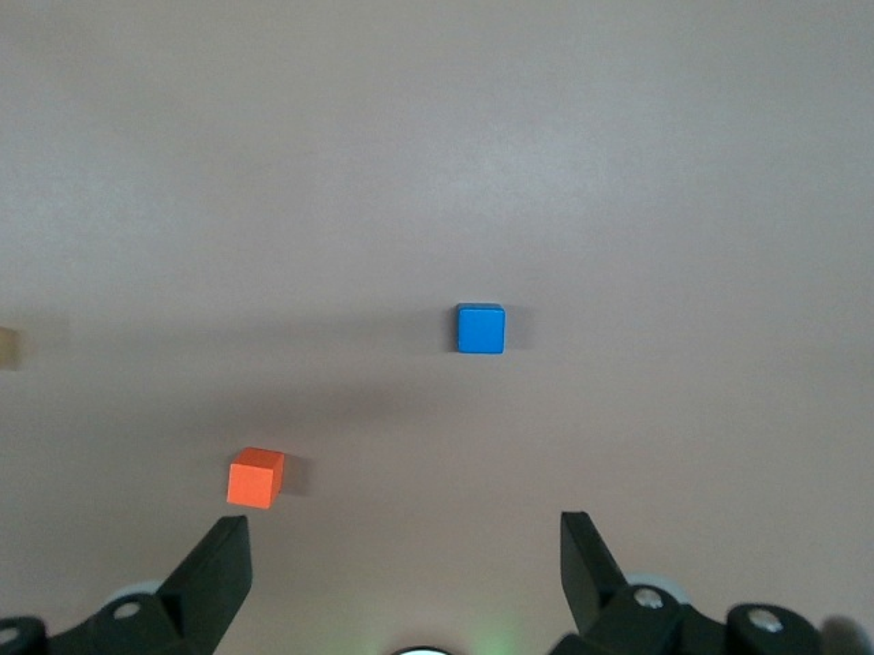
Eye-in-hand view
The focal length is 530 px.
the blue block at (480, 329) fingertip range: 41.6 centimetres
